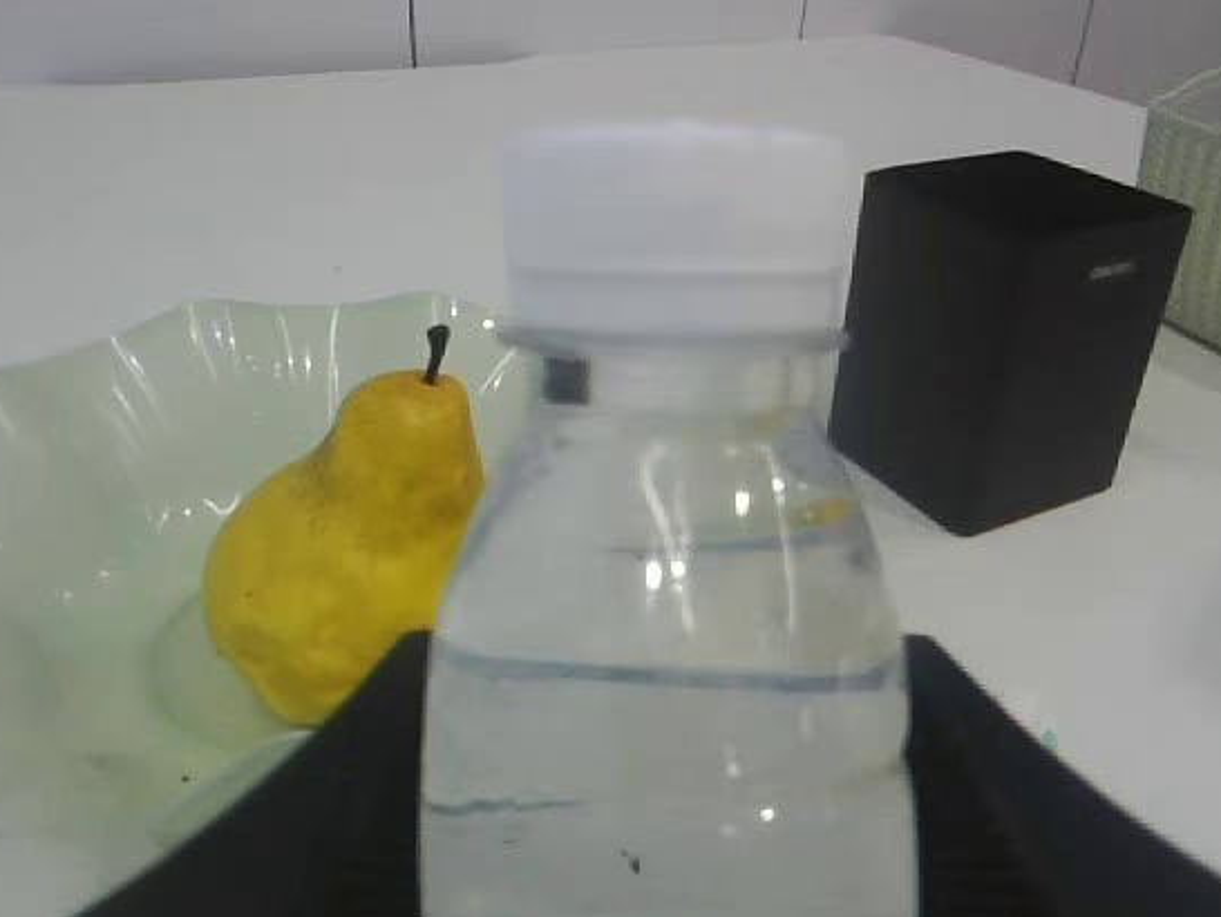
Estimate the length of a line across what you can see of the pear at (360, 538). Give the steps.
Real span ≈ 7.9 cm
Endpoints: (235, 665), (470, 429)
Apparent span = sqrt((470 - 235)^2 + (665 - 429)^2) = 333 px
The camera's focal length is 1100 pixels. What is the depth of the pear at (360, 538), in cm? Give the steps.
Distance = focal length * real span / apparent span = 1100 * 7.9 / 333 = 26.1 cm
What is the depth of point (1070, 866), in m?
0.076
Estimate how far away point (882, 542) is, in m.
0.362
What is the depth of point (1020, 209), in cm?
33.6
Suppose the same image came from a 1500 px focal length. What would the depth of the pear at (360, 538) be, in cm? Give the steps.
Distance = focal length * real span / apparent span = 1500 * 7.9 / 333 = 35.6 cm
